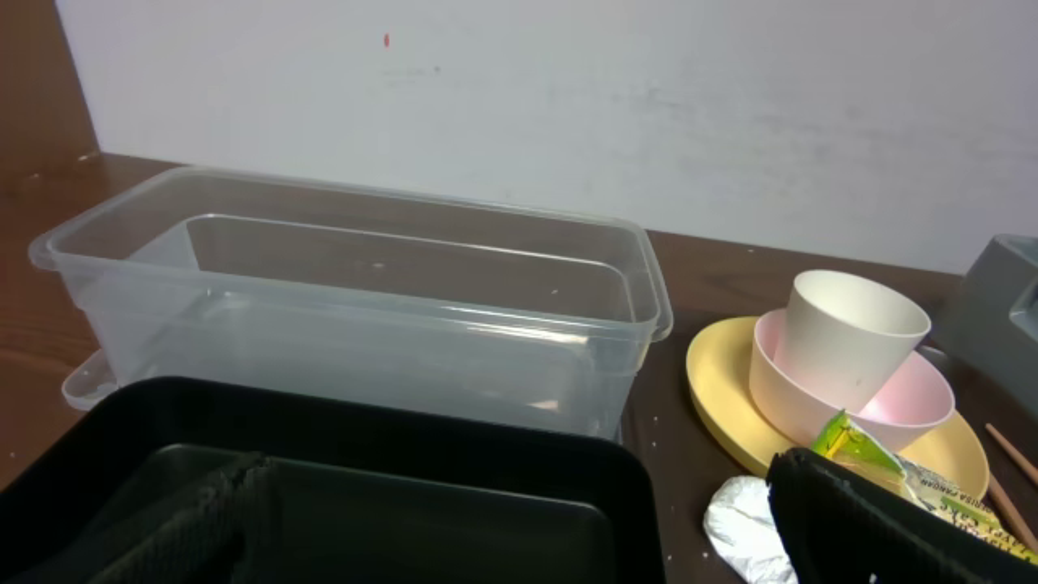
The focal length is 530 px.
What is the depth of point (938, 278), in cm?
59.8
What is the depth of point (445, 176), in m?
0.609
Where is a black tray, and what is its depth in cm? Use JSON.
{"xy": [430, 497], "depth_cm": 27.4}
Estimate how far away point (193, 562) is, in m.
0.072
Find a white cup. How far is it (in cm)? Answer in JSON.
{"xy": [852, 357], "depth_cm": 30.5}
